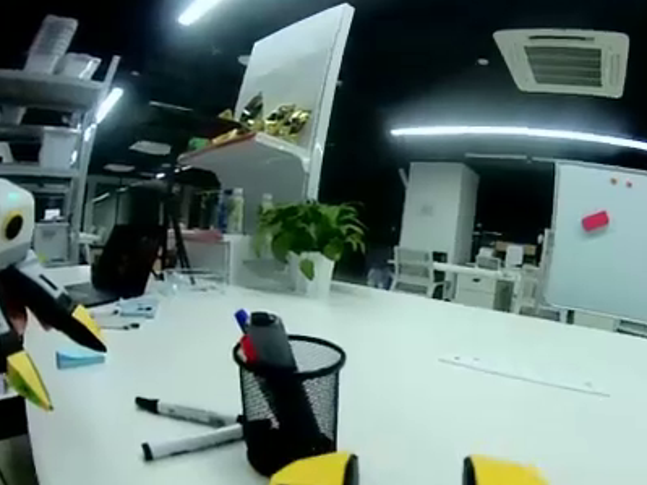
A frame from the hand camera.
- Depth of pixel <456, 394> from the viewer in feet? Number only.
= 1.2
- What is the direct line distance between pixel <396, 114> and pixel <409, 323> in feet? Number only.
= 12.8
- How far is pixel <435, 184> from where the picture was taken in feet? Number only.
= 19.3
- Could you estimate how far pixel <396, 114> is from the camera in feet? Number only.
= 13.5
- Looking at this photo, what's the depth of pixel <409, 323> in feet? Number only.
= 2.5
